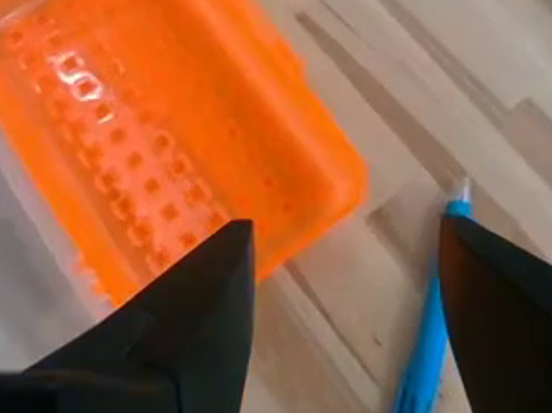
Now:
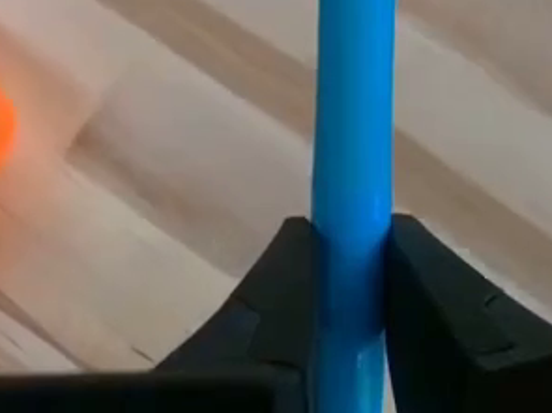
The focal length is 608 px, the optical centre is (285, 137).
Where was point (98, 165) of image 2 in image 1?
[383, 231]
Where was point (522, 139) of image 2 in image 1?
out of view
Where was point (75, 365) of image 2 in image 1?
[340, 337]
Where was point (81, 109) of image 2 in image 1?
[382, 199]
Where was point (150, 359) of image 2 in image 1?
[384, 347]
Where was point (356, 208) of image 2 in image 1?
moved
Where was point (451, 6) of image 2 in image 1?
out of view
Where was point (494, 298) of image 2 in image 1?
on the gripper
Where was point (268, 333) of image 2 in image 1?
on the gripper
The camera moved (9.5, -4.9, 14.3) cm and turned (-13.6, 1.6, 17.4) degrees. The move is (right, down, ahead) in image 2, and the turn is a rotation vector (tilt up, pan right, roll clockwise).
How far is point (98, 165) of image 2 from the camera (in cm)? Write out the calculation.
Match in image 1: (383, 231)
Lens distortion: small
With the camera's turn undone = (383, 231) rotated by (13.6, -1.6, -17.4) degrees = (367, 57)
Shift in x = 367 − 98 = 269 px
Pixels from centre = 367 − 285 = 82 px
Depth = (focal length × move right − pixels from centre × move ahead) / shift = (608 × 9.5 − 82 × 14.3) / 269 = (5776 − 1172.6) / 269 = 4603.4 / 269 = 17.1 cm
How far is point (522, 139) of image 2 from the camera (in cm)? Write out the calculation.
Match in image 1: out of view, so can't triangulate
Depth ≈ 16.7 cm
